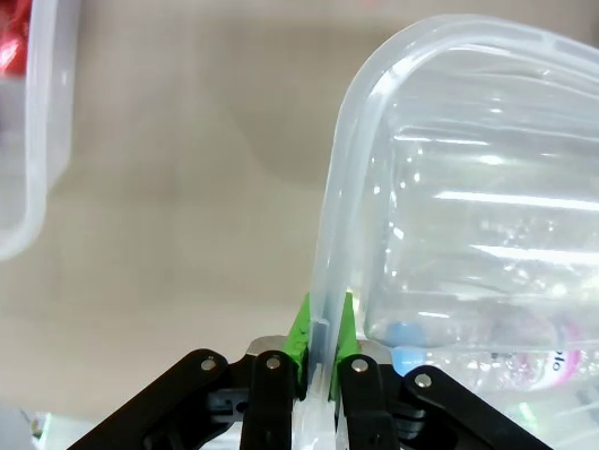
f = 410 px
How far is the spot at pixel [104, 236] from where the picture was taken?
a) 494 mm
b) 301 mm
b
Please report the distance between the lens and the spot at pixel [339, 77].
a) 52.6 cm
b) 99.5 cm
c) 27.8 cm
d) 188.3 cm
c
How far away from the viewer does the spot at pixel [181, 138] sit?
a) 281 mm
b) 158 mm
a
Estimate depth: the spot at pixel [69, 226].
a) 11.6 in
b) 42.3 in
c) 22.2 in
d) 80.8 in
a
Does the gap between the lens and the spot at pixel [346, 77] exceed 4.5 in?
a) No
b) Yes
b
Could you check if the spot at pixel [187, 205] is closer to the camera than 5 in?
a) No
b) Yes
a
